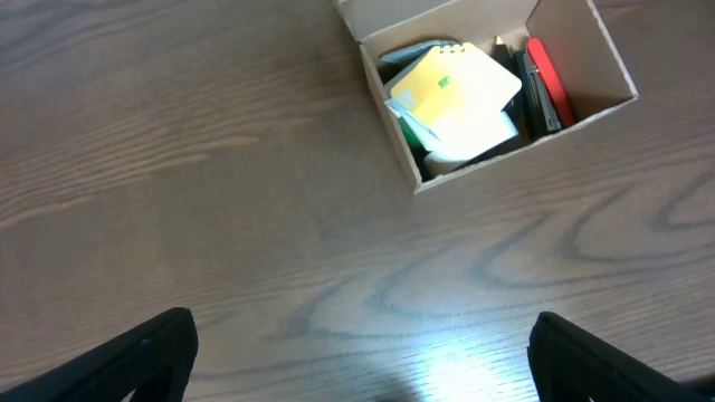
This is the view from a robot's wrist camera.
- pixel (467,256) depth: 15.3 in
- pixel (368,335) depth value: 15.4 in
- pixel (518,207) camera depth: 15.2 in
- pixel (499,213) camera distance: 15.3 in
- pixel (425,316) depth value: 15.2 in
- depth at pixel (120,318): 16.6 in
